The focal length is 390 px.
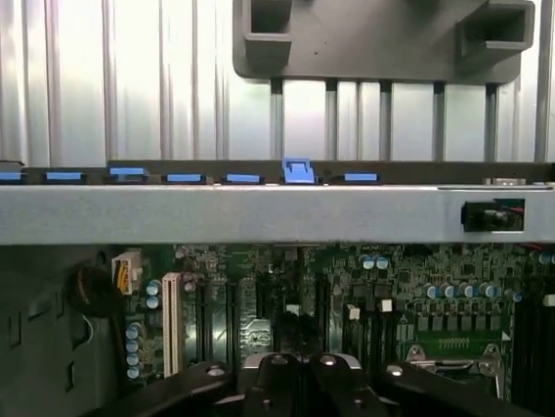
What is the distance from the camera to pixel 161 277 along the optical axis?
0.852 feet

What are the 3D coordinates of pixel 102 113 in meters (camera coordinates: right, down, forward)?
(-0.123, -0.067, 0.269)

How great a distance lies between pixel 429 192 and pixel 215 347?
7.89 inches

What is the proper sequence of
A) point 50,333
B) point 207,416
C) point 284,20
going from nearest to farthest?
point 207,416
point 50,333
point 284,20

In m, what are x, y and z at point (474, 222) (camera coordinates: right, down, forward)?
(0.059, 0.004, 0.114)

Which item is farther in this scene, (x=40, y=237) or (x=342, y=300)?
(x=342, y=300)

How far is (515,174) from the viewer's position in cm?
26.9

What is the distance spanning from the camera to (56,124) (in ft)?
0.879

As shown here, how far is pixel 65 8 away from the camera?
264 millimetres

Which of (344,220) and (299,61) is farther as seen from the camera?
(299,61)

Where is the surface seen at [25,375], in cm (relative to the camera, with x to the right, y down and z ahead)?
(-11.0, 7.3, 16.6)

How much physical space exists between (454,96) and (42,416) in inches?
12.52

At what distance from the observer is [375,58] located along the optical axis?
0.272m

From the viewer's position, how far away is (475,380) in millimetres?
271

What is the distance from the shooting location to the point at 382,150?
28.1cm

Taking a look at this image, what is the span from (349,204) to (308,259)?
0.156 m

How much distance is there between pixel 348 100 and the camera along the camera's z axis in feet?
0.911

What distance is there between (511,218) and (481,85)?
0.206 meters

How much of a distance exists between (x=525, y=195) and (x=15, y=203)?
0.149 meters

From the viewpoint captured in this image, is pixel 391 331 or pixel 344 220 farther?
pixel 391 331

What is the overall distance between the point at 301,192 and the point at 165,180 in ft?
0.164

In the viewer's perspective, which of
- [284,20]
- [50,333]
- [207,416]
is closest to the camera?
[207,416]

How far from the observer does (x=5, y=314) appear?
6.03 inches
